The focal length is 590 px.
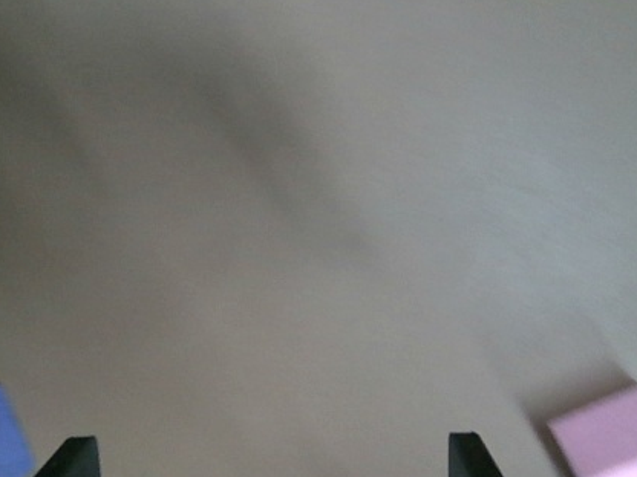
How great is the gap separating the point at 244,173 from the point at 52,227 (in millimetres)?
125

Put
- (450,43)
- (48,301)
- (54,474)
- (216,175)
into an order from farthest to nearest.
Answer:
(48,301), (216,175), (450,43), (54,474)

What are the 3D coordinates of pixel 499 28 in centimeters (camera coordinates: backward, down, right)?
(-31.9, -11.5, 9.9)

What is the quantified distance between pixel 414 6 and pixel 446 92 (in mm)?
50

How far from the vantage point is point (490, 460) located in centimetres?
13.2

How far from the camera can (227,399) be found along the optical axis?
1.244 feet

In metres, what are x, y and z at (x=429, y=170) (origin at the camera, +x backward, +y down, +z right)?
(-0.338, -0.039, 0.063)

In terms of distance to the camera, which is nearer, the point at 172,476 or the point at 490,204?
the point at 490,204

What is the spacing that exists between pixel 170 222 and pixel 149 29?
0.11 meters

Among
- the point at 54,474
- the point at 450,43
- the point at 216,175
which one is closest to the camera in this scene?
the point at 54,474

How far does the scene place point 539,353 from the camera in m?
0.36

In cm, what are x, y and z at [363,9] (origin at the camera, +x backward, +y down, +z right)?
(-32.2, -12.6, 2.5)

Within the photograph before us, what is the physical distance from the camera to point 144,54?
334mm

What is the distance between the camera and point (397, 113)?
333 mm

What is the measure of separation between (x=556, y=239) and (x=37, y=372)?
336 millimetres

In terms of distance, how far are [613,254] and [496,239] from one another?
67mm

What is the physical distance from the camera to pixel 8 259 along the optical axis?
370 mm

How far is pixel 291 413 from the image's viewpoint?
1.240 ft

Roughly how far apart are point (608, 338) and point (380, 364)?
0.14 metres

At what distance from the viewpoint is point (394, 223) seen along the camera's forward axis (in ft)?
1.14

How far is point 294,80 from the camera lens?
333 mm

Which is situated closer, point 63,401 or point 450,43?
point 450,43
